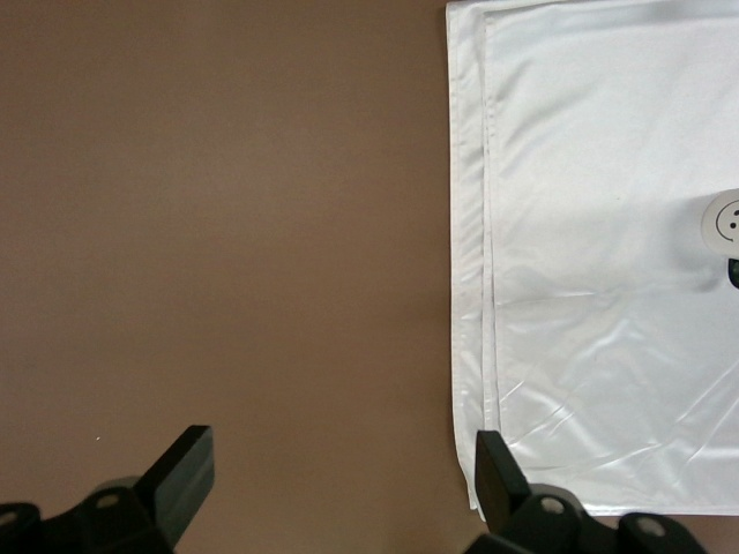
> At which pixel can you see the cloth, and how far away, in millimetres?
(601, 289), 584 mm
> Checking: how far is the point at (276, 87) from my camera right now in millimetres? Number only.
548
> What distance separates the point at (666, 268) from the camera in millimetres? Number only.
576
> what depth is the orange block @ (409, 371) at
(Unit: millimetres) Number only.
no orange block in view
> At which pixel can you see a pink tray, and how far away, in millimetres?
can't see any pink tray
